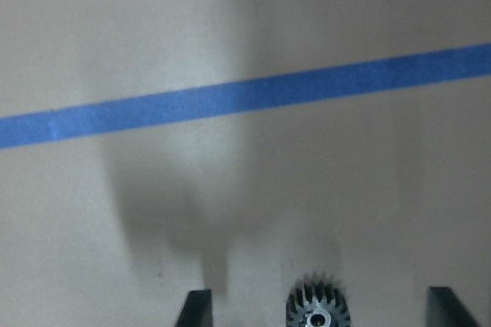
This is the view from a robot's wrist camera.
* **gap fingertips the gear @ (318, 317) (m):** 0.006
